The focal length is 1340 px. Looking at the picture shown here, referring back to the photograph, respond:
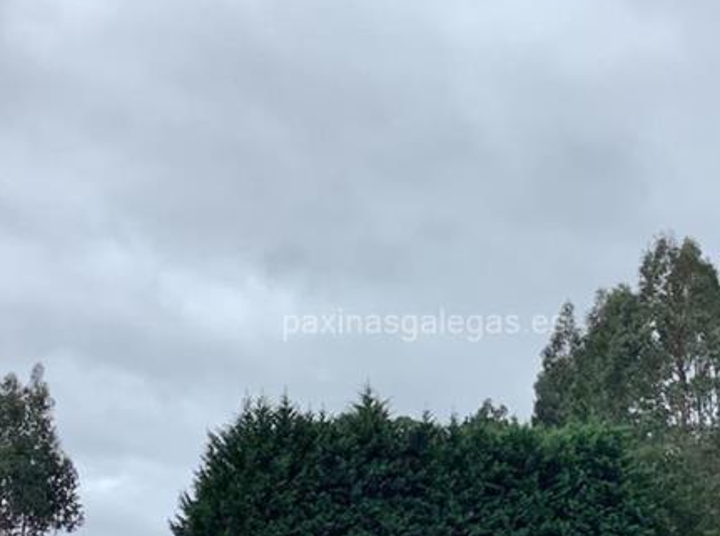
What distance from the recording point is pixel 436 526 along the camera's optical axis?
41316 millimetres

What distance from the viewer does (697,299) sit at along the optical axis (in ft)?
218

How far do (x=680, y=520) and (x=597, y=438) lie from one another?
7.59 metres

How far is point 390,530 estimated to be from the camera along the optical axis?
134 feet

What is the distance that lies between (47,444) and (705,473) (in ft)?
97.0

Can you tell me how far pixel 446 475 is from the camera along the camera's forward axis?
42.2m

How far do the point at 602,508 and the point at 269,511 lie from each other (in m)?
11.5

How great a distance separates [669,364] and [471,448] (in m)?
25.4

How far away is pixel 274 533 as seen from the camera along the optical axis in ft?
129

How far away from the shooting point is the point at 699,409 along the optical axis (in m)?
65.2

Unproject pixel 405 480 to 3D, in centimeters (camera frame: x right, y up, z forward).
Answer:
(142, -667, 4180)

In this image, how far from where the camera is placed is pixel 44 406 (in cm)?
6161

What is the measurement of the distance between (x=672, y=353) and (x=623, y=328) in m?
3.11

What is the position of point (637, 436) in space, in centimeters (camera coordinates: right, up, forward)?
(1241, -757, 5923)

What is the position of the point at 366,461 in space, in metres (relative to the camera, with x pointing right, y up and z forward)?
(0.22, -6.07, 41.72)

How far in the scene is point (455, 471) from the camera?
139 ft

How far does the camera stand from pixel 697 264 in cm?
6781
